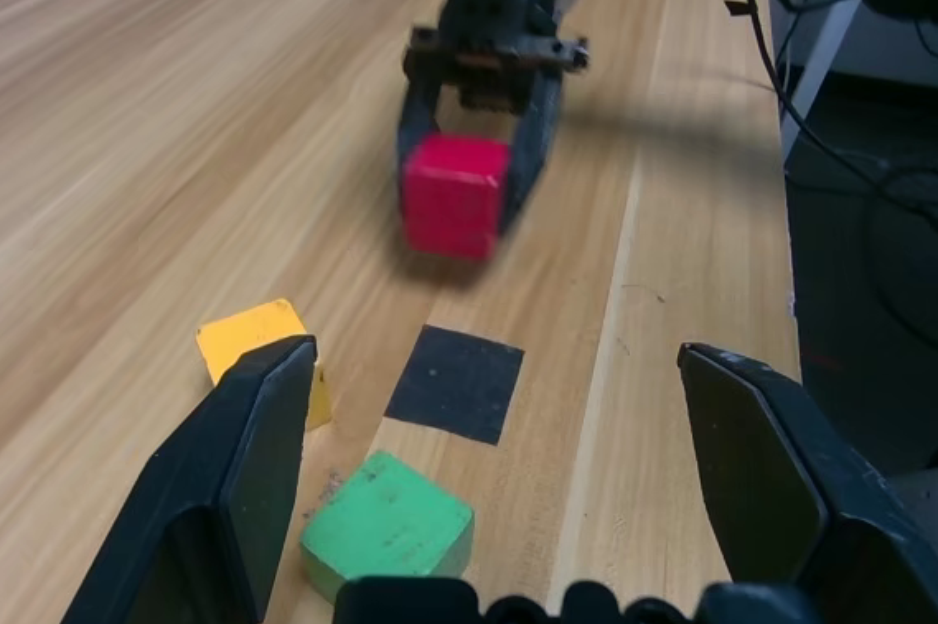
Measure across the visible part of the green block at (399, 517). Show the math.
Actual size ≈ 5.1 cm
Endpoints: (302, 537), (465, 504)
Size in pixels = sqrt((465 - 302)^2 + (537 - 504)^2) = 166 px
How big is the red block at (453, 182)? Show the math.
Actual size ≈ 5.4 cm
Endpoints: (444, 253), (460, 137)
Size in pixels = sqrt((460 - 444)^2 + (253 - 137)^2) = 117 px
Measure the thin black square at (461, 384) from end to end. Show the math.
Actual size ≈ 4.8 cm
Endpoints: (404, 369), (509, 397)
Size in pixels = sqrt((509 - 404)^2 + (397 - 369)^2) = 109 px
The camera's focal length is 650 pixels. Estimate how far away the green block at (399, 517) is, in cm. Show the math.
Depth = focal length * actual size / size in pixels = 650 * 5.1 / 166 = 20.0 cm
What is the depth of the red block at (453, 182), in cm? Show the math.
Depth = focal length * actual size / size in pixels = 650 * 5.4 / 117 = 30.0 cm
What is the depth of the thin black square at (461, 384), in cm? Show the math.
Depth = focal length * actual size / size in pixels = 650 * 4.8 / 109 = 28.6 cm
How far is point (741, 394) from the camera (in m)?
0.10
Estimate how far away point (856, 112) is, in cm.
203.9
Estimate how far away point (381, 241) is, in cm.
35.0
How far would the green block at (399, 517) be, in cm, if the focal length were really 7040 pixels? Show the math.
Depth = focal length * actual size / size in pixels = 7040 * 5.1 / 166 = 216.3 cm
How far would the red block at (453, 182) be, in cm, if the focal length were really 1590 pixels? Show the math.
Depth = focal length * actual size / size in pixels = 1590 * 5.4 / 117 = 73.4 cm
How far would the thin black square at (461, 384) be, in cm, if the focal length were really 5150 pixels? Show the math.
Depth = focal length * actual size / size in pixels = 5150 * 4.8 / 109 = 226.8 cm
